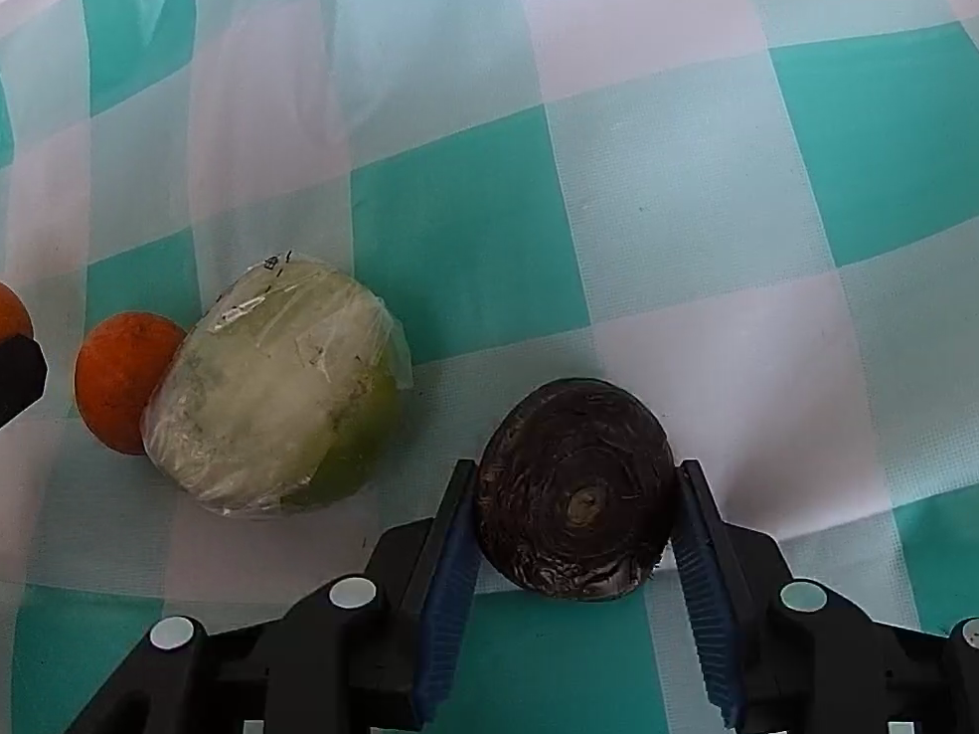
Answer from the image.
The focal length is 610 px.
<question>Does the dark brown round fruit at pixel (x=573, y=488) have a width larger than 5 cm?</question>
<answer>no</answer>
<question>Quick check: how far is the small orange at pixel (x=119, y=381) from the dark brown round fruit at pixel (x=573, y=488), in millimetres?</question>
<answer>about 112 mm</answer>
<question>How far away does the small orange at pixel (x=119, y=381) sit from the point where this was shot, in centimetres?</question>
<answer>about 11.9 cm</answer>
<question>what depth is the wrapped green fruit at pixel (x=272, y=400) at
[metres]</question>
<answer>about 0.111 m</answer>
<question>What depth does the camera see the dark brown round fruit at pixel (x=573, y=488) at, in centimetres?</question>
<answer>about 10.7 cm</answer>
